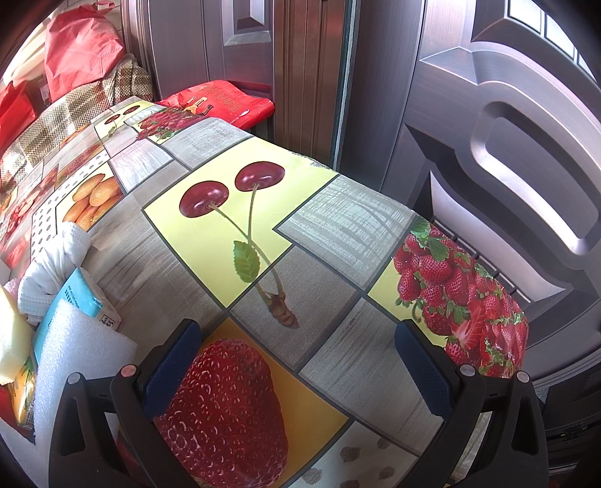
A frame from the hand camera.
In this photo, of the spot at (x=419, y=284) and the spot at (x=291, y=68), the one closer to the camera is the spot at (x=419, y=284).
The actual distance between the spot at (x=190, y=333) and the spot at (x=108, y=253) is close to eleven centimetres.
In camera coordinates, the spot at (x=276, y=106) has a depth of thirty-one centimetres.
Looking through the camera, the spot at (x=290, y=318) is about eleven centimetres away.
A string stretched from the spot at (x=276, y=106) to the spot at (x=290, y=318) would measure thirty-three centimetres.
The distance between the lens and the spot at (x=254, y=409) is nine centimetres.
